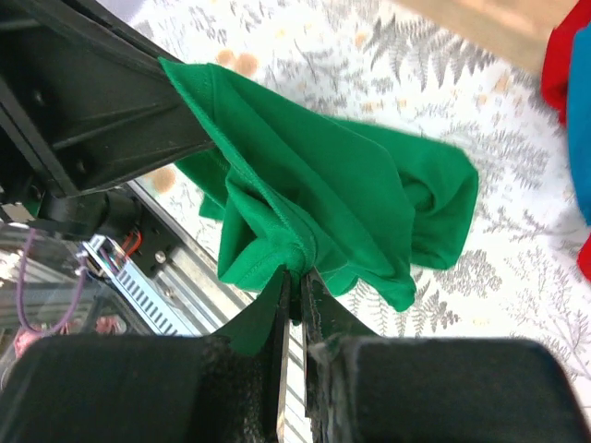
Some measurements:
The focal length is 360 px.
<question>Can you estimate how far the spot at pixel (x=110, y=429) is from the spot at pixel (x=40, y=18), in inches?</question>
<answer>They're about 5.2 in apart.</answer>
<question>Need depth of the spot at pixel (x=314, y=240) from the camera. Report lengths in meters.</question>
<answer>0.145 m.</answer>
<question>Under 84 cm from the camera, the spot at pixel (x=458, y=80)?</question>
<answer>Yes</answer>
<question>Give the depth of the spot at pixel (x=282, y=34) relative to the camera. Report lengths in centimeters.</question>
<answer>Around 50.8 cm.</answer>
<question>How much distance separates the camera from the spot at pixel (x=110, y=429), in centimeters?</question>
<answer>Depth: 3.0 cm.</answer>
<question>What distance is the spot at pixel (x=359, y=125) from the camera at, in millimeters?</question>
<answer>Somewhere near 422 mm.</answer>
